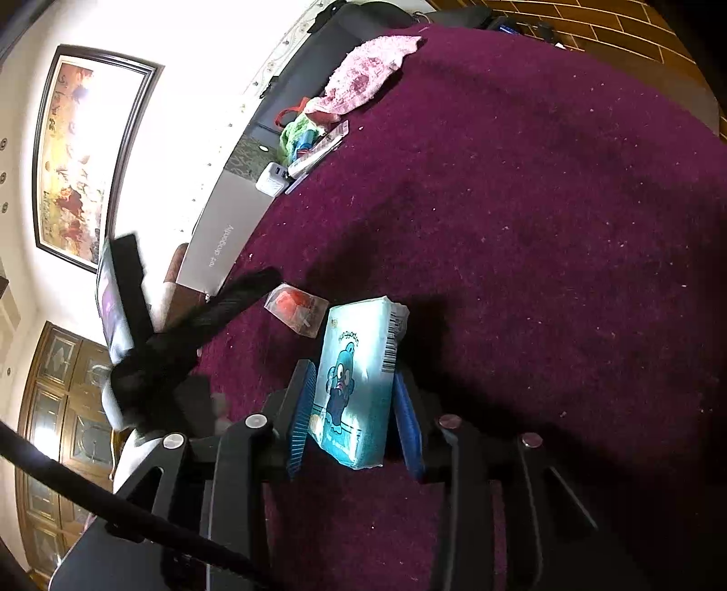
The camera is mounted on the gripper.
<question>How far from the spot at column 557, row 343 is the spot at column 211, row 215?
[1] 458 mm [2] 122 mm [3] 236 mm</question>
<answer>1</answer>
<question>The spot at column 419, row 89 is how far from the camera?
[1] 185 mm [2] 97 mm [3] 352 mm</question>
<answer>1</answer>
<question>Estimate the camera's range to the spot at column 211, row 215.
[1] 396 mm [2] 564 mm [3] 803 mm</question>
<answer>1</answer>
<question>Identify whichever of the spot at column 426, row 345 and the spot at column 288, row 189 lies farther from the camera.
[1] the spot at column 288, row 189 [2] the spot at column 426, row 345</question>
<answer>1</answer>
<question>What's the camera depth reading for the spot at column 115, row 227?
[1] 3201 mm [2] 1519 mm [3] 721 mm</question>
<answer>2</answer>
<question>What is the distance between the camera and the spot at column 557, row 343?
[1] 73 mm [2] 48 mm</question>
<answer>1</answer>
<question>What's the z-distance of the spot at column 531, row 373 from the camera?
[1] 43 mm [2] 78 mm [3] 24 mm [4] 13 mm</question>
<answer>2</answer>
